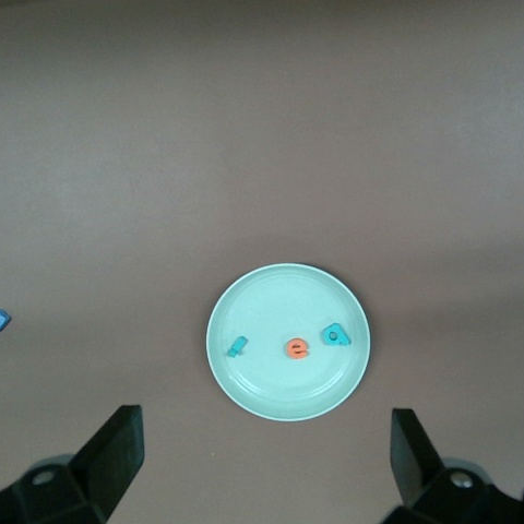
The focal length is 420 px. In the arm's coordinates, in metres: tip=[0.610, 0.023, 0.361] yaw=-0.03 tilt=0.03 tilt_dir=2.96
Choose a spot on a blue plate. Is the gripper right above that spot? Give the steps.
Blue plate: at (277, 305)
Where the gripper would land: (295, 280)
Gap right in the picture: about -0.022 m
Gap up in the picture: about -0.032 m
Picture right, in the arm's axes = (cos(yaw), sin(yaw)) = (cos(-0.03), sin(-0.03)) = (1.000, -0.030)
Picture up, in the arm's axes = (-sin(yaw), cos(yaw)) = (0.030, 1.000)
Move = gap right * picture right + gap up * picture up = -0.022 * (1.000, -0.030) + (-0.032) * (0.030, 1.000) = (-0.023, -0.031) m
Target = tip + move = (0.610, 0.023) + (-0.023, -0.031) = (0.587, -0.008) m
Length of the move = sqrt((-0.023)^2 + (-0.031)^2) = 0.039 m
Lined up (within 0.02 m)? 0.039 >= 0.02, so no
